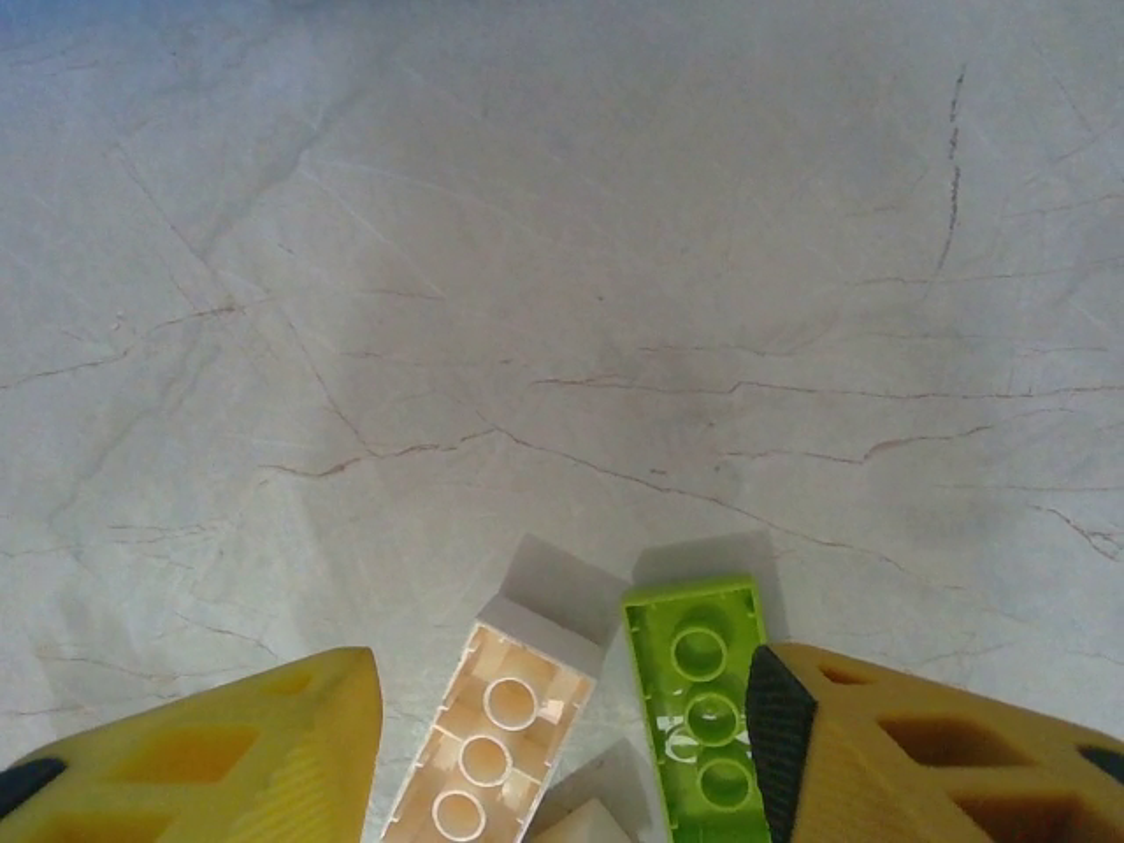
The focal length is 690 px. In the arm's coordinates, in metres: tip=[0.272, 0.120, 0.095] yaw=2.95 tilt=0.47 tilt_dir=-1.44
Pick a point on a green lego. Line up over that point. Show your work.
Green lego: pixel (696, 633)
Going straight down, the gripper lands at: (614, 556)
Offset right in the image ≈ 0.020 m
Offset up in the image ≈ -0.017 m
Image right, in the arm's axes = (cos(yaw), sin(yaw)) = (cos(2.95), sin(2.95)) = (-0.982, 0.190)
Image up, in the arm's axes = (-sin(yaw), cos(yaw)) = (-0.190, -0.982)
Move = offset right × image right + offset up × image up = 0.020 × (-0.982, 0.190) + (-0.017) × (-0.190, -0.982) = (-0.016, 0.020) m
New position = tip + move = (0.272, 0.120) + (-0.016, 0.020) = (0.256, 0.140) m
Distance to move = √((-0.016)² + 0.020²) = 0.026 m
Lined up before the move (within 0.02 m)? 0.026 ≥ 0.02, so no
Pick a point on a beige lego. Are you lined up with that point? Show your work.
Beige lego: pixel (520, 685)
Going straight down, the gripper lands at: (614, 556)
Offset right in the image ≈ -0.020 m
Offset up in the image ≈ -0.027 m
Image right, in the arm's axes = (cos(yaw), sin(yaw)) = (cos(2.95), sin(2.95)) = (-0.982, 0.190)
Image up, in the arm's axes = (-sin(yaw), cos(yaw)) = (-0.190, -0.982)
Move = offset right × image right + offset up × image up = -0.020 × (-0.982, 0.190) + (-0.027) × (-0.190, -0.982) = (0.025, 0.023) m
New position = tip + move = (0.272, 0.120) + (0.025, 0.023) = (0.297, 0.143) m
Distance to move = √(0.025² + 0.023²) = 0.034 m
Lined up (within 0.02 m)? 0.034 ≥ 0.02, so no
